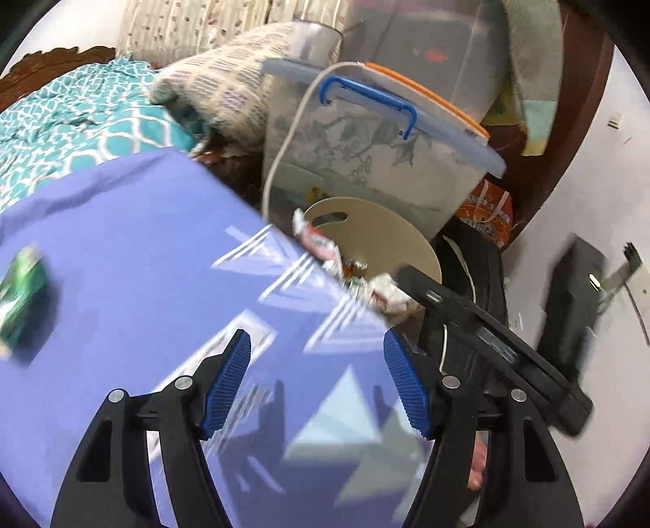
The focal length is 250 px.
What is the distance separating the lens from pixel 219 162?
0.448m

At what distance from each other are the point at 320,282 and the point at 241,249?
92 millimetres

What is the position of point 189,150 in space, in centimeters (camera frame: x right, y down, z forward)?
(-29.1, -27.5, 45.7)

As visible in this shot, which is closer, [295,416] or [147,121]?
[295,416]

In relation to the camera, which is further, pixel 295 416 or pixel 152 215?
pixel 152 215

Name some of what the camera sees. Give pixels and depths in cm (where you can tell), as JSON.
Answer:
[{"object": "green packet", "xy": [20, 297]}, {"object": "purple mat", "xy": [134, 260], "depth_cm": 20.7}, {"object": "white cable", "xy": [283, 149]}, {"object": "grey storage box", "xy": [366, 159], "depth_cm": 38.6}]

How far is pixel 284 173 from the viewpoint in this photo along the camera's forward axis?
18.69 inches

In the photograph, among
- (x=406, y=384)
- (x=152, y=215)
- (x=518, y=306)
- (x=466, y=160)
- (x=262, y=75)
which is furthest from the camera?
(x=518, y=306)

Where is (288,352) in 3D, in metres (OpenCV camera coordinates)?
(-0.025, 0.064, 0.194)

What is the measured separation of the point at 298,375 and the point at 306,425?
0.041m

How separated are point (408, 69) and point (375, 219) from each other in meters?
0.290

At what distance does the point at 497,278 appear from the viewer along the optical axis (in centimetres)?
72.7

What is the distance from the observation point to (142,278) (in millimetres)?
198

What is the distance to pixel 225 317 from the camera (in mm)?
200

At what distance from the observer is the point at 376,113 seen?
0.325 metres

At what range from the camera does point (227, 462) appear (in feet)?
0.409

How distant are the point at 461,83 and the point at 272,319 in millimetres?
466

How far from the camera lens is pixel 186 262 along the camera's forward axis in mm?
226
